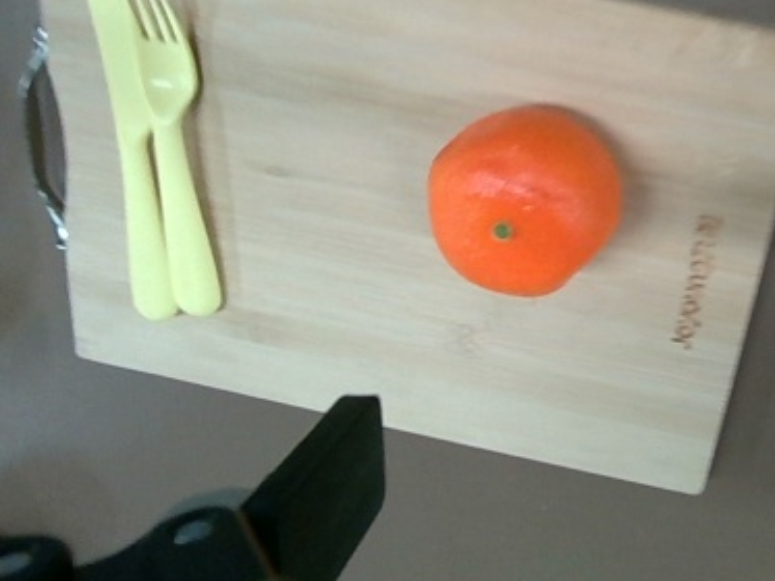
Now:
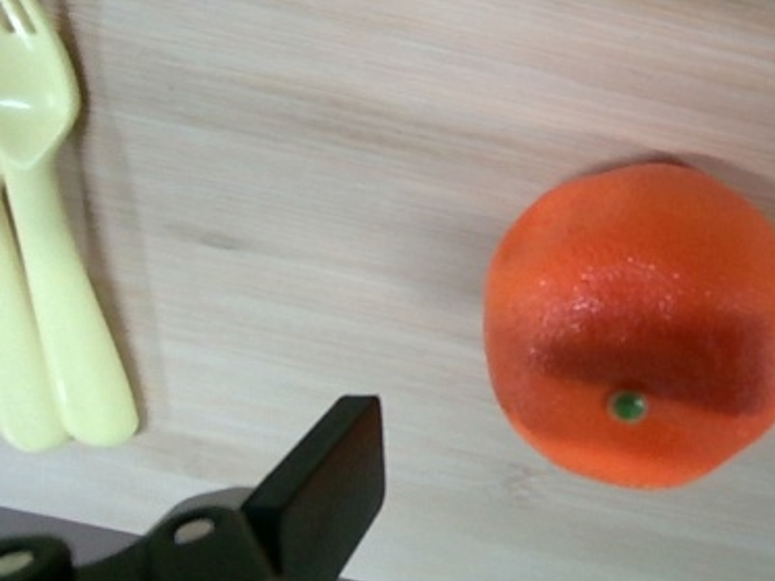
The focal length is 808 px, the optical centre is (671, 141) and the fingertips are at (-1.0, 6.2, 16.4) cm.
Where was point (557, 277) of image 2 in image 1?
[465, 160]
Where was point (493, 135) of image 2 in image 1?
[439, 97]
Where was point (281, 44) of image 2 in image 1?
[316, 45]
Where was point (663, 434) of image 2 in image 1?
[524, 250]
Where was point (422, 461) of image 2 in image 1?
[404, 324]
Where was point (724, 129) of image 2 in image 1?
[573, 88]
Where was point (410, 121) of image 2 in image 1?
[391, 90]
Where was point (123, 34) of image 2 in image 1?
[225, 42]
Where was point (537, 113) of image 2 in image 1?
[464, 82]
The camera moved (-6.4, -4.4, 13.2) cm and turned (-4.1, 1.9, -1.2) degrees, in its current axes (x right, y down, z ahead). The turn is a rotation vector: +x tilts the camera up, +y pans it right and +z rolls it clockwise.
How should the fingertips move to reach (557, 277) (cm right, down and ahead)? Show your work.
Match in image 1: (465, 160)
Lens distortion: small
With the camera's turn undone = (465, 160) rotated by (4.1, -1.9, 1.2) degrees = (436, 97)
Shift in y = 97 − 277 = -180 px
Pixels from centre = 97 − 141 = -44 px
Depth = (focal length × move down − pixels from centre × move ahead) ÷ shift = (808 × (-4.4) − (-44) × 13.2) ÷ (-180) = (-3555.2 − (-580.8)) ÷ (-180) = -2974.4 ÷ (-180) = 16.5 cm
Right of the camera = (x − centre x) × depth ÷ focal length = (557 − 671) × 16.5 ÷ 808 = -2.3 cm
Down from the camera = (y − centre y) × depth ÷ focal length = (277 − 141) × 16.5 ÷ 808 = 2.8 cm
From the fingertips = (right, down, depth) − fingertips = (-2.3, 2.8, 16.5) − (-1.0, 6.2, 16.4) = (-1.3, -3.4, 0.1) cm
If I closed now, would that point be between the fingertips? no
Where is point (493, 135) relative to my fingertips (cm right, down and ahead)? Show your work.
Match in image 1: (439, 97)
Lens distortion: small
With the camera's turn undone = (439, 97) rotated by (4.1, -1.9, 1.2) degrees = (410, 33)
Shift in y = 33 − 135 = -102 px
Pixels from centre = 33 − 141 = -108 px
Depth = (focal length × move down − pixels from centre × move ahead) ÷ shift = (808 × (-4.4) − (-108) × 13.2) ÷ (-102) = (-3555.2 − (-1425.6)) ÷ (-102) = -2129.6 ÷ (-102) = 20.9 cm
Right of the camera = (x − centre x) × depth ÷ focal length = (493 − 671) × 20.9 ÷ 808 = -4.6 cm
Down from the camera = (y − centre y) × depth ÷ focal length = (135 − 141) × 20.9 ÷ 808 = -0.2 cm
From the fingertips = (right, down, depth) − fingertips = (-4.6, -0.2, 20.9) − (-1.0, 6.2, 16.4) = (-3.6, -6.4, 4.5) cm
If I closed now, would that point be between the fingertips? no
